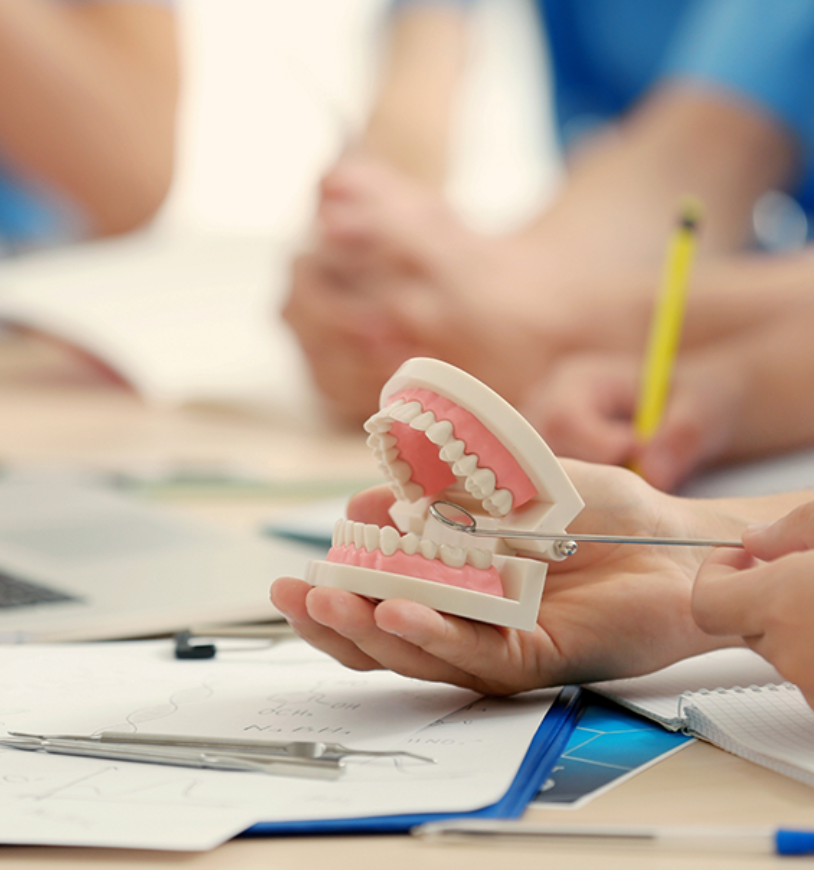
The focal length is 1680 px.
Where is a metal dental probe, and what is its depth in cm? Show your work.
Position in the image: (571, 540)
Opposite edges: (430, 512), (741, 546)
Size in pixels = sqrt((741 - 430)^2 + (546 - 512)^2) = 313 px
Physical size: about 10.4 cm
Distance from the camera = focal length * physical size / size in pixels = 1680 * 10.4 / 313 = 55.8 cm
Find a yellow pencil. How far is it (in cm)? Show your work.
Position in the image: (666, 323)
Opposite edges: (643, 441), (692, 202)
Size in pixels = sqrt((692 - 643)^2 + (441 - 202)^2) = 244 px
Physical size: about 13.2 cm
Distance from the camera = focal length * physical size / size in pixels = 1680 * 13.2 / 244 = 90.9 cm
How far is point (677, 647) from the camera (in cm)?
58.0
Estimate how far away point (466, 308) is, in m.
1.129
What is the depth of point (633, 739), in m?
0.542
